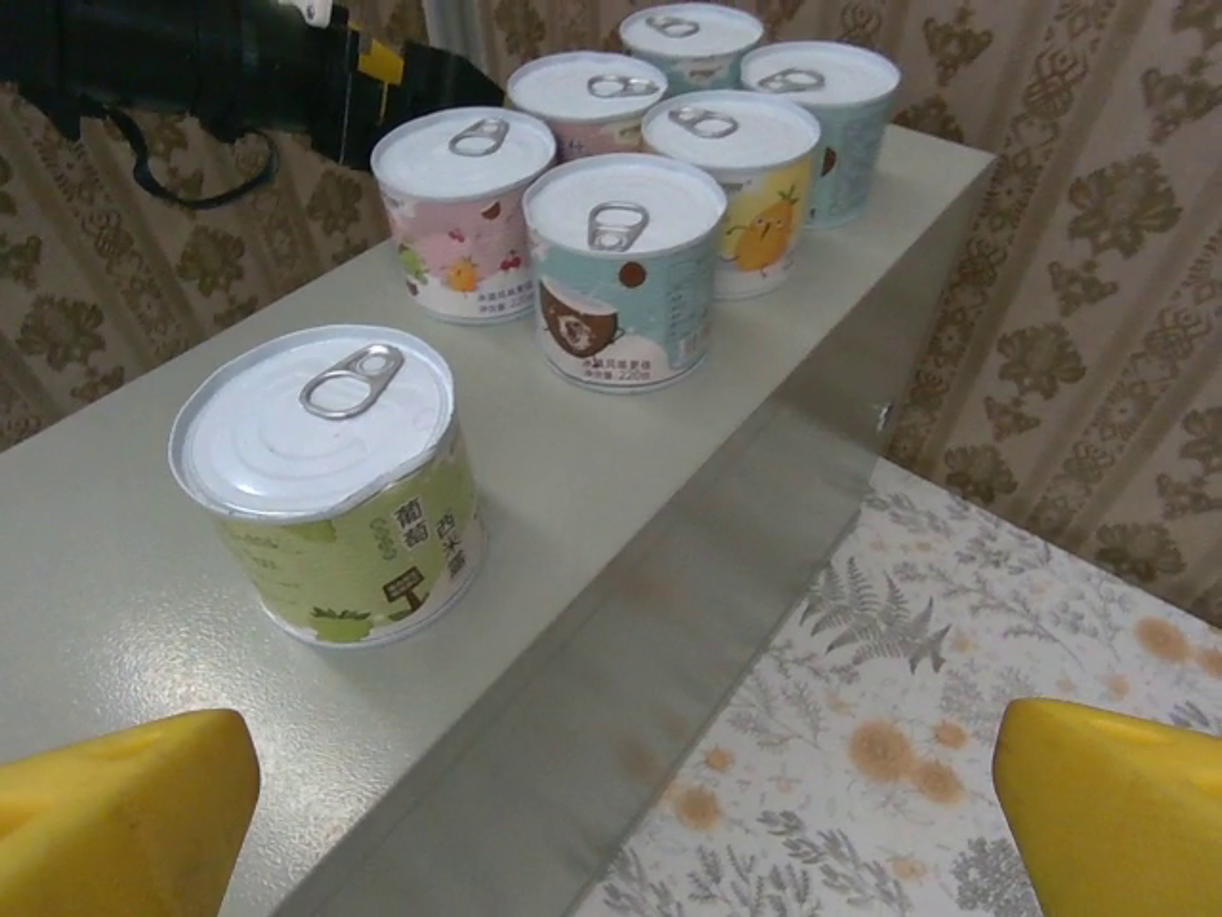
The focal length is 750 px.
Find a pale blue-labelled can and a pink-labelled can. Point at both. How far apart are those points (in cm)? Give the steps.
Pale blue-labelled can: pixel (846, 85), depth: about 34.3 cm
Pink-labelled can: pixel (592, 96), depth: about 34.2 cm
Gap in the image plane: about 11.8 cm
Depth gap = 34.3 - 34.2 = 0.1 cm
Total distance = sqrt(gap in the image plane^2 + depth gap^2) = sqrt(11.8^2 + 0.1^2) = 11.8 cm
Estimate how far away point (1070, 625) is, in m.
0.612
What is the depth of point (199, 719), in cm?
8.4
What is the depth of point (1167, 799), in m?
0.067
